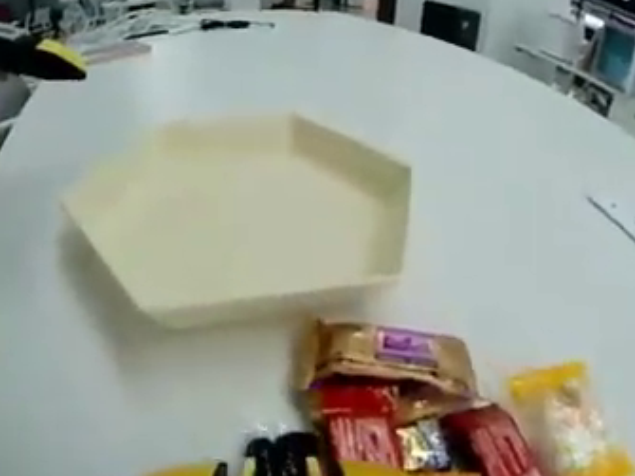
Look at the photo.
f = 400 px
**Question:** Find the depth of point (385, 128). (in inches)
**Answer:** Maybe 16.5 inches.

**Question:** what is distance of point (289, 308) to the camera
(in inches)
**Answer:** Estimated at 6.8 inches.

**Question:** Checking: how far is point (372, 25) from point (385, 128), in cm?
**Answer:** I'd say 110.0 centimetres.

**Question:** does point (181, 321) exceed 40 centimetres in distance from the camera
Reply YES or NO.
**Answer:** NO

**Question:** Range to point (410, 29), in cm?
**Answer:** Its depth is about 294.2 centimetres.

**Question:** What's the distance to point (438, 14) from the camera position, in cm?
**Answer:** About 240.1 centimetres.

